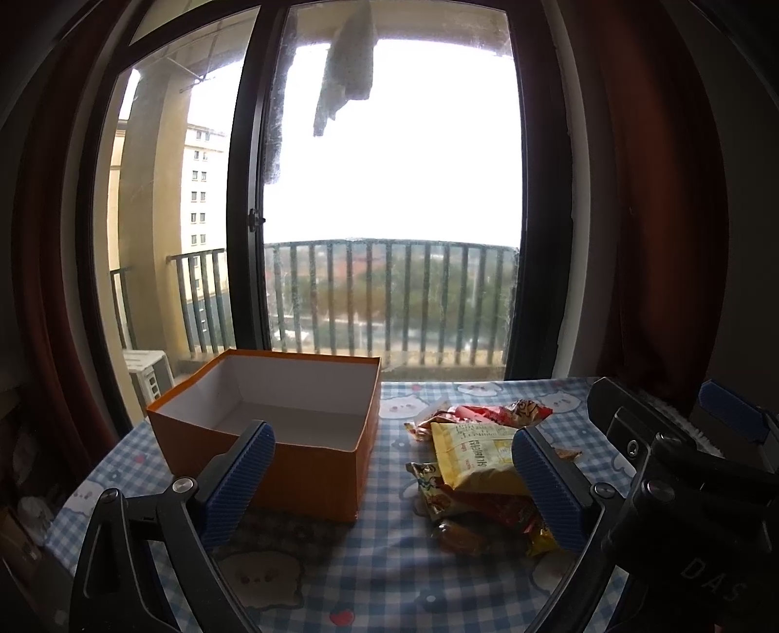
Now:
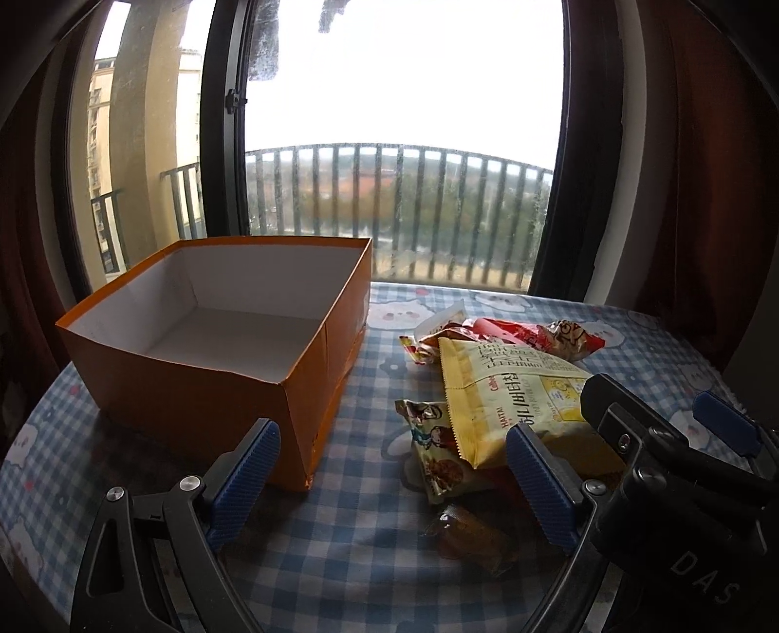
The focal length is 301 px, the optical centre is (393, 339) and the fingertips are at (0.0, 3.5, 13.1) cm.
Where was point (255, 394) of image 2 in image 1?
[337, 460]
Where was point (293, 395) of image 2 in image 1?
[358, 460]
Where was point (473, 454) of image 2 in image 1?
[452, 483]
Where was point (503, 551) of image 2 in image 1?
[480, 545]
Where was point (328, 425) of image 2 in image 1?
[364, 482]
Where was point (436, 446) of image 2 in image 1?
[433, 487]
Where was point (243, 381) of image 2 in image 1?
[329, 452]
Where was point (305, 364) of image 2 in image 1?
[361, 443]
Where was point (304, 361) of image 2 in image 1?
[361, 441]
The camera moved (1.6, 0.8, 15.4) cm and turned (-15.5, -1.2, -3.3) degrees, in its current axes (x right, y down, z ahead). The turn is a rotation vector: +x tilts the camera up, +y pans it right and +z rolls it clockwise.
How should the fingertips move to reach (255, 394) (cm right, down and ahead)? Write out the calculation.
Match in image 1: (337, 460)
Lens distortion: small
Without the rotation = (337, 460) rotated by (15.5, 1.2, 3.3) degrees = (343, 370)
Disparity in x = 343 - 255 = 88 px
Pixels from centre = 343 - 393 = -50 px
Depth = (focal length * move right - pixels from centre * move ahead) / disparity = (301 * 1.6 - (-50) * 15.4) / 88 = (481.6 - (-770)) / 88 = 1251.6 / 88 = 14.2 cm
Right of the camera ~ -7.2 cm
Down from the camera ~ 2.8 cm
From the fingertips = (right, down, depth) - fingertips = (-7.2, 2.8, 14.2) - (0.0, 3.5, 13.1) = (-7.2, -0.7, 1.1) cm
Between the fingers? no
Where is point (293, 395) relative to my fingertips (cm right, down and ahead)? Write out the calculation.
Match in image 1: (358, 460)
Lens distortion: small
Without the rotation = (358, 460) rotated by (15.5, 1.2, 3.3) degrees = (362, 371)
Disparity in x = 362 - 293 = 69 px
Pixels from centre = 362 - 393 = -31 px
Depth = (focal length * move right - pixels from centre * move ahead) / disparity = (301 * 1.6 - (-31) * 15.4) / 69 = (481.6 - (-477.4)) / 69 = 959 / 69 = 13.9 cm
Right of the camera ~ -4.9 cm
Down from the camera ~ 2.7 cm
From the fingertips = (right, down, depth) - fingertips = (-4.9, 2.7, 13.9) - (0.0, 3.5, 13.1) = (-4.9, -0.8, 0.8) cm
Between the fingers? maybe
